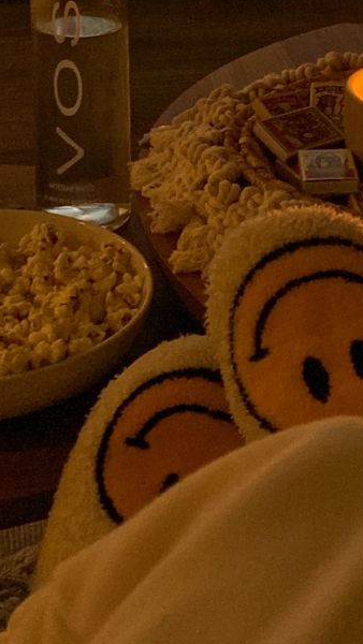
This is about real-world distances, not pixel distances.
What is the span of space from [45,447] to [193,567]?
0.39m

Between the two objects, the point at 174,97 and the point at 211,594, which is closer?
the point at 211,594

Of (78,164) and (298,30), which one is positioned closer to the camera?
(78,164)

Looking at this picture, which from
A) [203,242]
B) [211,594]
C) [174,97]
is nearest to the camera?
[211,594]

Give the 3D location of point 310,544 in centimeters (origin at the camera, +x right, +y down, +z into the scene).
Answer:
(4, 6, 37)

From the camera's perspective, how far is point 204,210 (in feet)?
3.08

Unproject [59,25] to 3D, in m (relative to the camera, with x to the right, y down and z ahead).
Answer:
(-0.09, -0.21, 0.96)

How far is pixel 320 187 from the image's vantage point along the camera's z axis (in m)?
0.95

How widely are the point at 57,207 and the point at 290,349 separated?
48 cm

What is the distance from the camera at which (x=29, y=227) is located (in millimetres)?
915

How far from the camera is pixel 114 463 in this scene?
616mm

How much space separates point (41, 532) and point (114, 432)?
601 millimetres

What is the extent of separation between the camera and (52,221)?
2.99 ft

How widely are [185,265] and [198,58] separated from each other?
1765mm

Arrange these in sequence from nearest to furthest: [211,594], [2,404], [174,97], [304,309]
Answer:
1. [211,594]
2. [304,309]
3. [2,404]
4. [174,97]

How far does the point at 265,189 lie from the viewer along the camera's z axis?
928 mm

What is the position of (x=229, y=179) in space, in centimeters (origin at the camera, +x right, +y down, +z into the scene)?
(3, -10, 95)

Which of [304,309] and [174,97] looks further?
[174,97]

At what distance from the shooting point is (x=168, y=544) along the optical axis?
0.42m

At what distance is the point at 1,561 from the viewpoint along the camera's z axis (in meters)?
1.13

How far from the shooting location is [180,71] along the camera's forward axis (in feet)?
8.33

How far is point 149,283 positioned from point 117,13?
0.25 meters

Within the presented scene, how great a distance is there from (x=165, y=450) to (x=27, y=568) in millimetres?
535
